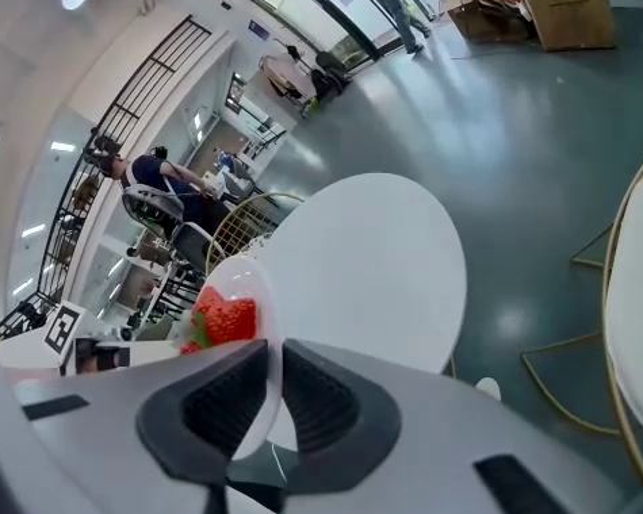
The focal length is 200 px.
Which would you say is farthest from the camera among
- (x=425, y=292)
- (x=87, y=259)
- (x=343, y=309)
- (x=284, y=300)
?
(x=87, y=259)

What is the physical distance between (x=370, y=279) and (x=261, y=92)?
17.435 ft

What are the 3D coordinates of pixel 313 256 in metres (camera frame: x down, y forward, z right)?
(-0.001, 0.410, -0.016)

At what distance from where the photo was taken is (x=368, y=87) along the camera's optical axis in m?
2.383

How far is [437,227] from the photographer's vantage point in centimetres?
24.5

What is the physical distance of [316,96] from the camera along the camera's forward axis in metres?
3.262

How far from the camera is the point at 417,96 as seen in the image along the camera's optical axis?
60.72 inches

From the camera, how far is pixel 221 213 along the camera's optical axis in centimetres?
131.7

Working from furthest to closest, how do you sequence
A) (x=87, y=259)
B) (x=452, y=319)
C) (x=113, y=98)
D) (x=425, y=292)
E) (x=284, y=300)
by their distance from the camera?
(x=87, y=259) > (x=113, y=98) > (x=284, y=300) > (x=425, y=292) > (x=452, y=319)

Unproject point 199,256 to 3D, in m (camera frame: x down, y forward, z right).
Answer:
(0.004, 1.244, -0.832)

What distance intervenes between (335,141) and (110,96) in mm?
4658

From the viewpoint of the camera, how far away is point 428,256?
0.240 meters

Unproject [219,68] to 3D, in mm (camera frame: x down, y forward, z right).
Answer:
(-4689, 3435, -2263)

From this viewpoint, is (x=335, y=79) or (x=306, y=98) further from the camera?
(x=306, y=98)

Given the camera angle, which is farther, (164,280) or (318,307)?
(164,280)

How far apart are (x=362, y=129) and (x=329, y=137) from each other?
691mm

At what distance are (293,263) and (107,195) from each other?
15.932 ft

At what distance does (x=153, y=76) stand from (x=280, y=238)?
5.124m

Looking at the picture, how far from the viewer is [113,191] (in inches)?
104.23

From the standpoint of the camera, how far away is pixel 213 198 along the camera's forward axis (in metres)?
1.266

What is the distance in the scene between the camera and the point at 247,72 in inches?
148.28

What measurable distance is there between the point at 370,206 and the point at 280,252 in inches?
9.98

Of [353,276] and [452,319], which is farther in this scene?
[353,276]
